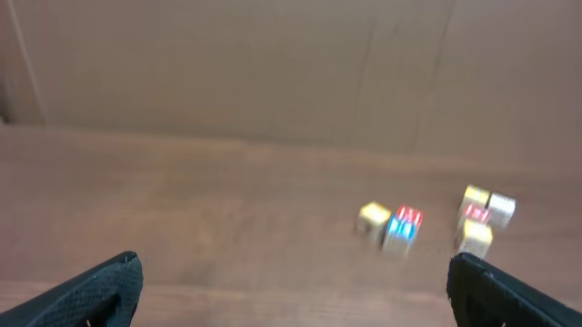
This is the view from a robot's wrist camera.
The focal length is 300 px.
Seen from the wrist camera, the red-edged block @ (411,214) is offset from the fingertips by 154 millimetres right.
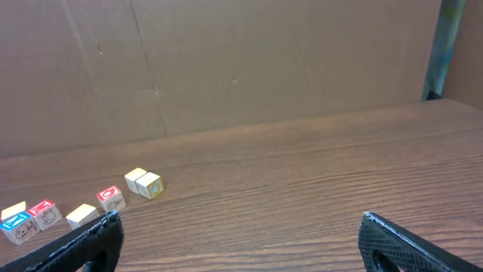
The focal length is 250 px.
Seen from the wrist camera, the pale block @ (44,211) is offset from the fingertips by 303 millimetres left.
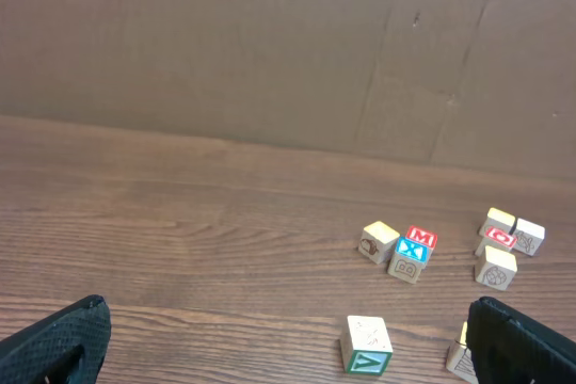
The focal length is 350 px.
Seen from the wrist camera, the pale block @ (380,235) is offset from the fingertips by 101 millimetres right.
